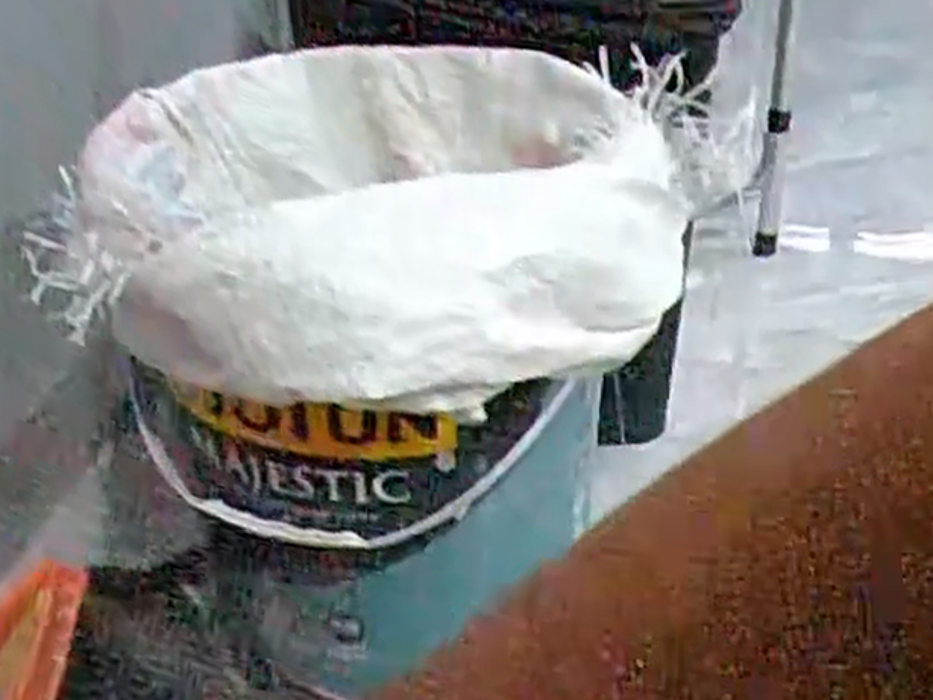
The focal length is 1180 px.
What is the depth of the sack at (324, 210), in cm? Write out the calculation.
Edges: (32, 239), (682, 260)
Real span ≈ 36.8 cm
Span in the image = √((682 - 32)² + (260 - 239)²) = 650 px
Depth = focal length × real span / span in the image = 1180 × 36.8 / 650 = 66.8 cm
